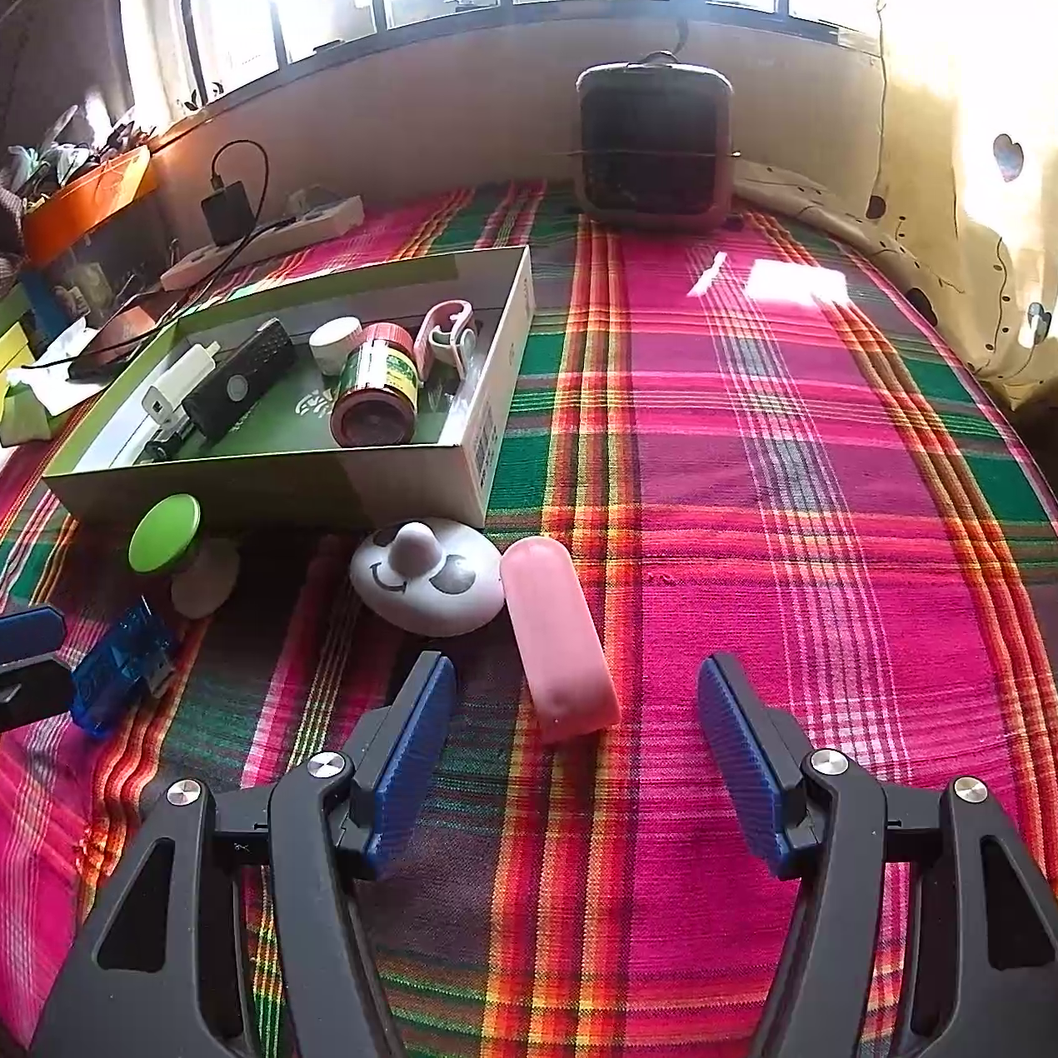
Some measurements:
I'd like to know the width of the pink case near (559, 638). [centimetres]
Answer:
1.8 cm
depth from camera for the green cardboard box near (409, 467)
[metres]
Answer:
0.138 m
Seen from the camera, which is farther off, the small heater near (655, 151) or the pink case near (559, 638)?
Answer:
the small heater
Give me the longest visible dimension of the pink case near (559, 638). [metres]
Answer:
0.049 m
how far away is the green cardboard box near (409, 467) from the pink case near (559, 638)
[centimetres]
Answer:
6.6 cm
